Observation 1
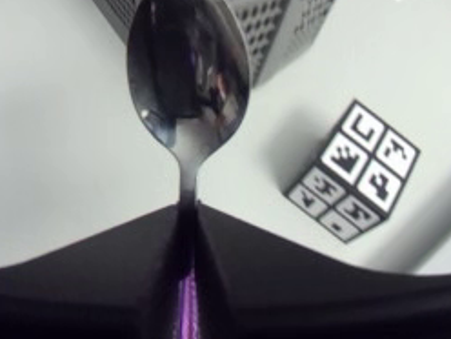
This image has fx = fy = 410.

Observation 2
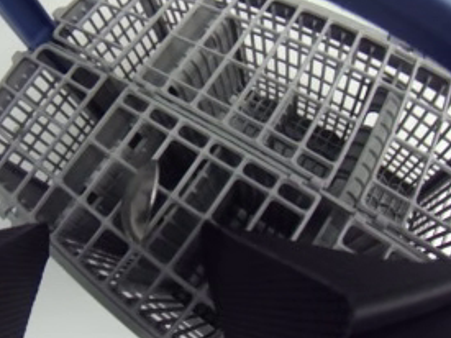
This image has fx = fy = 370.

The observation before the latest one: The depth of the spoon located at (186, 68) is 8.4 centimetres.
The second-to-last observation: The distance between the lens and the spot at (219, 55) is 8.3 centimetres.
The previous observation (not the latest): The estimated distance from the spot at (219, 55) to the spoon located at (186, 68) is 0.7 centimetres.
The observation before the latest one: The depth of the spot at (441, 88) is 36.9 centimetres.
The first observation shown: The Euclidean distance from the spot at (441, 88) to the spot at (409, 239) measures 16.6 centimetres.
